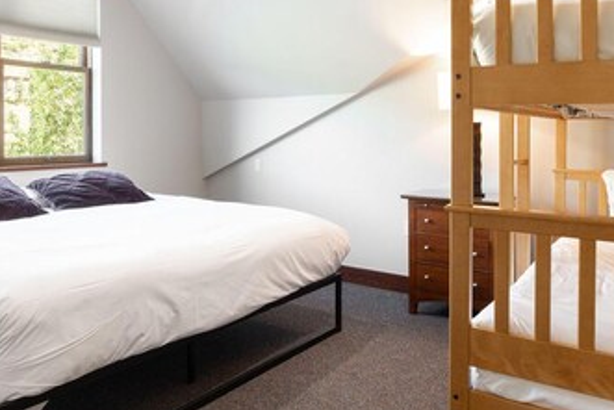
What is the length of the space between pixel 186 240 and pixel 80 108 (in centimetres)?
236

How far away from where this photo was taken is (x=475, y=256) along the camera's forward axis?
3248 millimetres

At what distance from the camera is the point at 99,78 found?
14.0 ft

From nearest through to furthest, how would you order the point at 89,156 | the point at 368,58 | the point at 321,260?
1. the point at 321,260
2. the point at 368,58
3. the point at 89,156

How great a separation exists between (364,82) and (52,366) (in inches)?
110

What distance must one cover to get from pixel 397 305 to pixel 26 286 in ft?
8.16

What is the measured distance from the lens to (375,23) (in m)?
3.42

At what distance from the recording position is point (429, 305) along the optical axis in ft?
12.2

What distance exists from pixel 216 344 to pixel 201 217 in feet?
2.27

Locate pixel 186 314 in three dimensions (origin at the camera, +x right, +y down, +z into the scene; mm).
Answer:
(-481, 428, 2235)

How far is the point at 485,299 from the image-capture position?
3233mm

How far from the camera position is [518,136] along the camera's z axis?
314 cm

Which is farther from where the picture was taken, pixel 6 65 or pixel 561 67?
pixel 6 65

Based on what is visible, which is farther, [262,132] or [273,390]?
[262,132]

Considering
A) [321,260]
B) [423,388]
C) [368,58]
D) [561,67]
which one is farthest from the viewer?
[368,58]

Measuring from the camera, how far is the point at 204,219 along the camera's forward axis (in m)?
2.98

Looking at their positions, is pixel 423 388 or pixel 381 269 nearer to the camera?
pixel 423 388

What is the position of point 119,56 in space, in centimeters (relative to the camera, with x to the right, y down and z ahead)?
(-154, -123, 436)

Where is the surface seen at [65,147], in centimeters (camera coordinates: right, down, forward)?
(-187, -46, 419)

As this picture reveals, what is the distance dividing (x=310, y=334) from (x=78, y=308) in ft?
5.16

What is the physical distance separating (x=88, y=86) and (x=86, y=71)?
0.39 ft

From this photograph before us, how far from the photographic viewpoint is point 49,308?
180cm

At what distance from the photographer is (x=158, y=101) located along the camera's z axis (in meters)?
4.71
